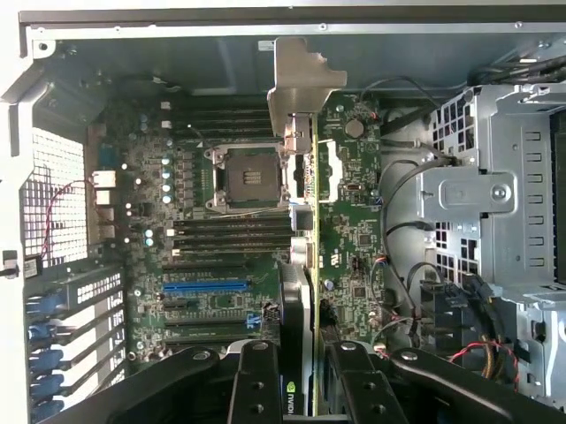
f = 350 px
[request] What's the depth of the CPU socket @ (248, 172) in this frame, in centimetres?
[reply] Roughly 38.1 centimetres
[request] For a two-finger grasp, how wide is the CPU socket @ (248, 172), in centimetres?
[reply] Roughly 8.0 centimetres
